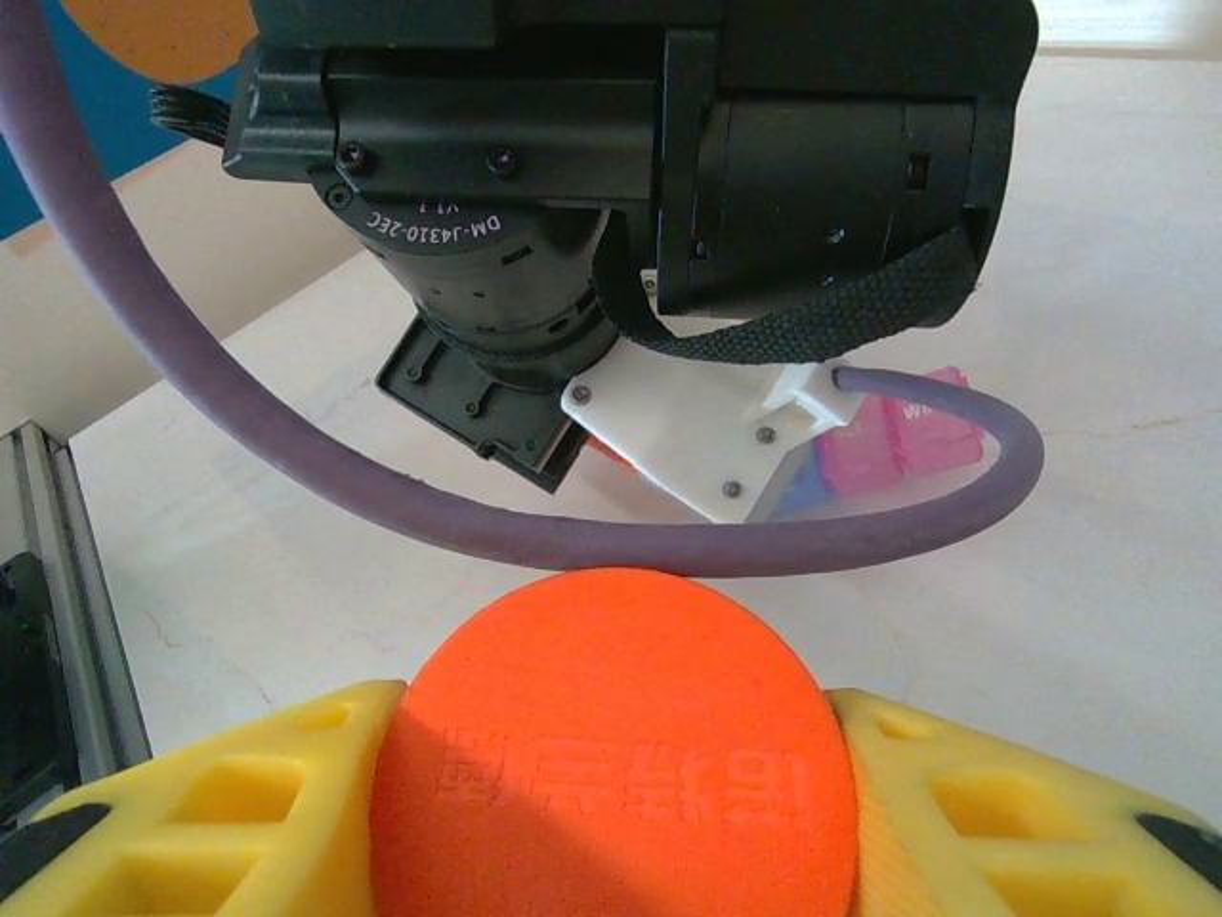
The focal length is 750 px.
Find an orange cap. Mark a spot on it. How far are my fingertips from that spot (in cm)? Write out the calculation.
Where the fingertips would meet: pixel (618, 727), depth ≈ 9.4 cm
Orange cap: pixel (613, 746), depth ≈ 7.6 cm
Forward = object depth - fingertip depth = 7.6 - 9.4 = -1.8 cm
Right of the fingertips ≈ -0.1 cm
Down from the fingertips ≈ -0.4 cm
Straight-line distance = √(forward² + right² + down²) = √((-1.8)² + (-0.1)² + (-0.4)²) = 1.8 cm
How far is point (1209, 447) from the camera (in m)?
0.282
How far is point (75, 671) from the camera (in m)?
0.389
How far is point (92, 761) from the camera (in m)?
0.344
